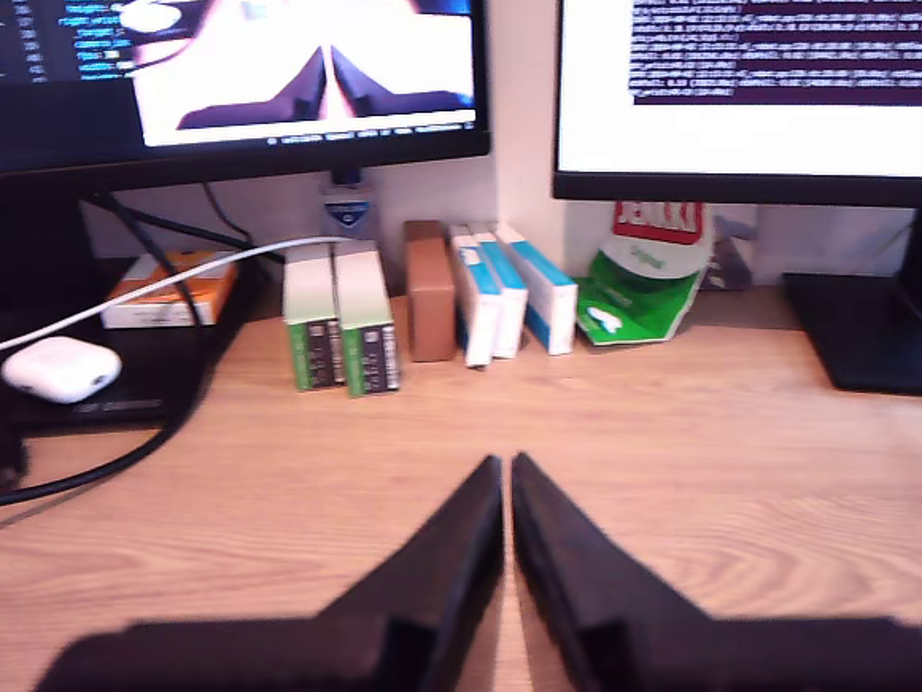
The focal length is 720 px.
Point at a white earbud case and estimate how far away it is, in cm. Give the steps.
Location: (62, 369)
Edge pixels: (11, 356), (109, 383)
Size in the image = √((109 - 11)² + (383 - 356)²) = 102 px
Actual size ≈ 5.9 cm
Depth = focal length · actual size / size in the image = 720 · 5.9 / 102 = 41.6 cm
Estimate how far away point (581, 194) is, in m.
0.47
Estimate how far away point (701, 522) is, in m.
0.35
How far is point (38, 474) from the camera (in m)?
0.39
